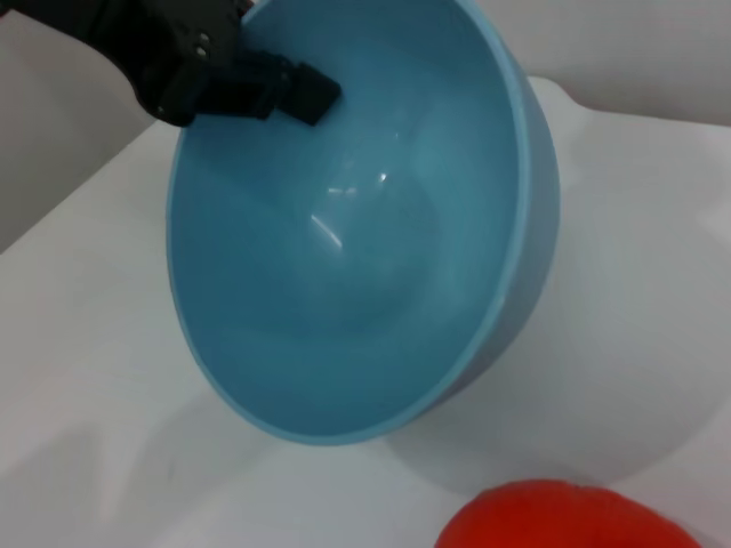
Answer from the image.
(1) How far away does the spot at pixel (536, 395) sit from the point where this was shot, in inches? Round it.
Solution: about 12 inches
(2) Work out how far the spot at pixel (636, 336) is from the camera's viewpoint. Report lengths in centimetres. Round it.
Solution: about 31 centimetres
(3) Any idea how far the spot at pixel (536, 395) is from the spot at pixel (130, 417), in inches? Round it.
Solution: about 9 inches
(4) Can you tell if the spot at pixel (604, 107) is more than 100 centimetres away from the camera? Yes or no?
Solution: no
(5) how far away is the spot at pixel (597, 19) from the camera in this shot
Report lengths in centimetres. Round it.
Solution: about 38 centimetres
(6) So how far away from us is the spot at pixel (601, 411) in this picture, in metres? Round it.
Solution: about 0.30 metres
